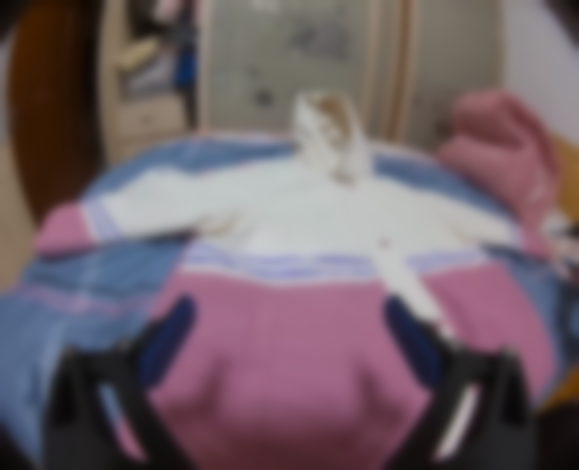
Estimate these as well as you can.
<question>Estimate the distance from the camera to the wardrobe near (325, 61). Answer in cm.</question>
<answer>81.5 centimetres.</answer>
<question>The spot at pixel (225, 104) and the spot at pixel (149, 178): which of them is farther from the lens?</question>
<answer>The spot at pixel (225, 104).</answer>
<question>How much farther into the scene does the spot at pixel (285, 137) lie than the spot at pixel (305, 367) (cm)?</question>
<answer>78.0 centimetres.</answer>
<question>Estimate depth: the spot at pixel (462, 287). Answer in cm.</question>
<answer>25.1 centimetres.</answer>
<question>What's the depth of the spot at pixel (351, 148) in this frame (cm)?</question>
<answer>49.5 centimetres.</answer>
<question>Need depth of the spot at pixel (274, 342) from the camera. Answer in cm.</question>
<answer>18.1 centimetres.</answer>
